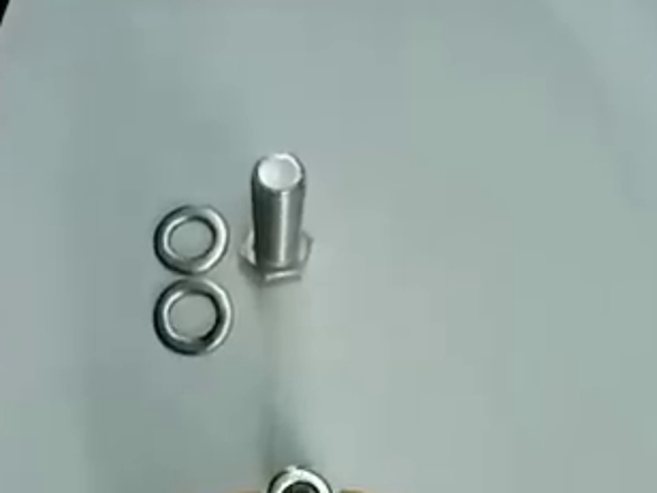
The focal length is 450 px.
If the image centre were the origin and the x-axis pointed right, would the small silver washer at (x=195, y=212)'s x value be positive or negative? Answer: negative
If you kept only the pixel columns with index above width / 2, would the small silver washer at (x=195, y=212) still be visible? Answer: no
